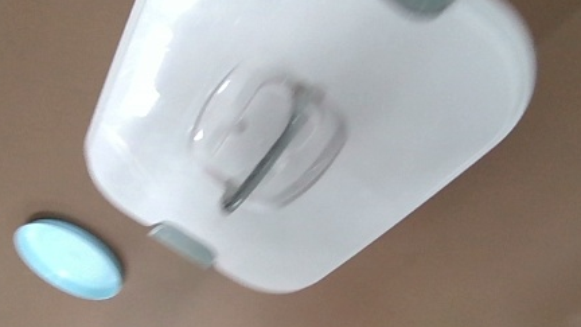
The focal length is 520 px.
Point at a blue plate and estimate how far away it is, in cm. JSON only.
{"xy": [70, 259], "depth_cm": 85.1}
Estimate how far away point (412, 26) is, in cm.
28.7
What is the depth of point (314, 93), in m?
0.336
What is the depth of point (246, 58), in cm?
33.2
